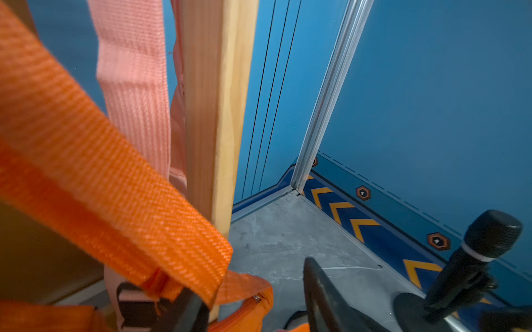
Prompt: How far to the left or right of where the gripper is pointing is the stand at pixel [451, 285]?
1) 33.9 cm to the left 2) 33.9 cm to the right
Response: 2

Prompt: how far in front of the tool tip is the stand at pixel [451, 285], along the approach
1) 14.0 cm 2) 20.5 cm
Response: 1

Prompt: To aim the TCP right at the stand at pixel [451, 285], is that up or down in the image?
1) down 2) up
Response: 1

